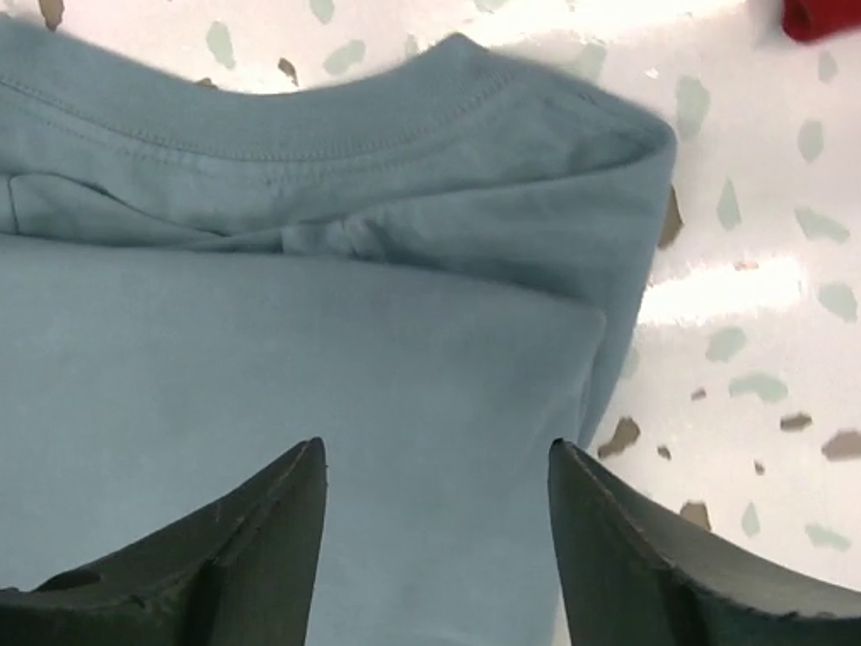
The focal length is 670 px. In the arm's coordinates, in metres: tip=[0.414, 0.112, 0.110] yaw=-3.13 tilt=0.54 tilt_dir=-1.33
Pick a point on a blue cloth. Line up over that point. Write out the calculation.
Blue cloth: pixel (157, 280)
Spot straight below the gripper: (464, 363)
Error right in the picture ~ -0.107 m
Error up in the picture ~ 0.021 m
Picture right, in the arm's axes = (cos(yaw), sin(yaw)) = (cos(-3.13), sin(-3.13)) = (-1.000, -0.012)
Picture up, in the arm's axes = (-sin(yaw), cos(yaw)) = (0.012, -1.000)
Move = error right * picture right + error up * picture up = -0.107 * (-1.000, -0.012) + 0.021 * (0.012, -1.000) = (0.107, -0.020) m
New position = tip + move = (0.414, 0.112) + (0.107, -0.020) = (0.521, 0.092) m
Distance to move = sqrt(0.107**2 + (-0.020)**2) = 0.109 m
Lined up before moving (within 0.02 m)? 0.109 >= 0.02, so no
